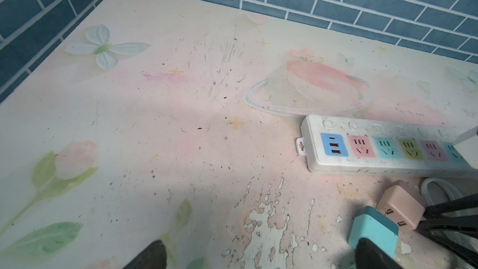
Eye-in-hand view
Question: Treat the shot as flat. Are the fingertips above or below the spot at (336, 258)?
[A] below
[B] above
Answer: [B]

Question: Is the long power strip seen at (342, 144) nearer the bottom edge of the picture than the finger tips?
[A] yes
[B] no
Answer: [B]

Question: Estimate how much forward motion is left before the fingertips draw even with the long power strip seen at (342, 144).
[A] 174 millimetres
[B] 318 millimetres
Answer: [A]

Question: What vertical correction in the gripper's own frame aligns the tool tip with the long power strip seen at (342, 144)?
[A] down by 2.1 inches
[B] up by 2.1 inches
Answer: [A]

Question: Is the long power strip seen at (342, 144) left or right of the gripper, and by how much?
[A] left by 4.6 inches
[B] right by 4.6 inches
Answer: [B]

